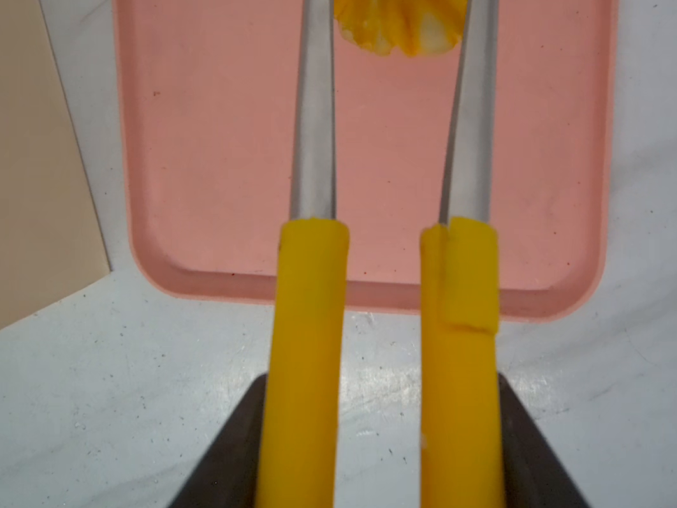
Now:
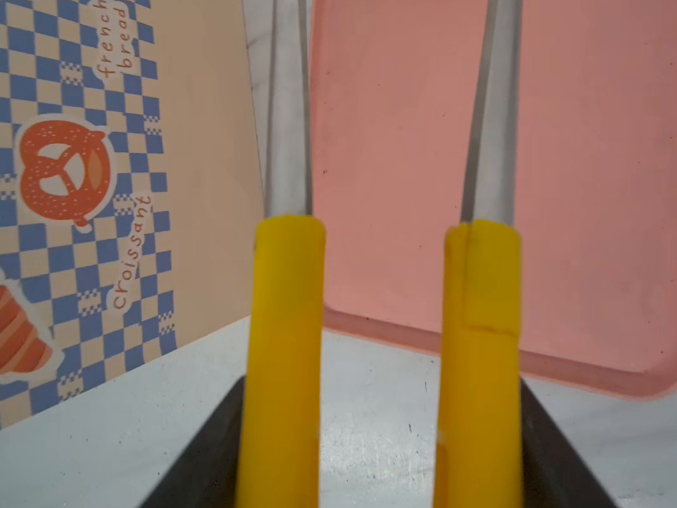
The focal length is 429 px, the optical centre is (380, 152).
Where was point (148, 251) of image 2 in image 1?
out of view
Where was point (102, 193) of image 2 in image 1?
out of view
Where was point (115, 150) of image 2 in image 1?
out of view
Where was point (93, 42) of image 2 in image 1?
out of view
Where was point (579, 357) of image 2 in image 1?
hidden
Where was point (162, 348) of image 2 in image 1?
out of view
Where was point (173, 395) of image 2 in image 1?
out of view
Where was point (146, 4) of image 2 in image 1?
out of view
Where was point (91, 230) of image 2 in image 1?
out of view
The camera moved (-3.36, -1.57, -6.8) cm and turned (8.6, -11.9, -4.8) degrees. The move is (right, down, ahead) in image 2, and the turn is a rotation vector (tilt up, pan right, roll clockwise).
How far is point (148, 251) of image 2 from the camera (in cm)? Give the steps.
In image 1: out of view, so can't triangulate
Estimated depth ≈ 26.3 cm
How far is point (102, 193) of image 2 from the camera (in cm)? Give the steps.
In image 1: out of view, so can't triangulate
Estimated depth ≈ 24.5 cm
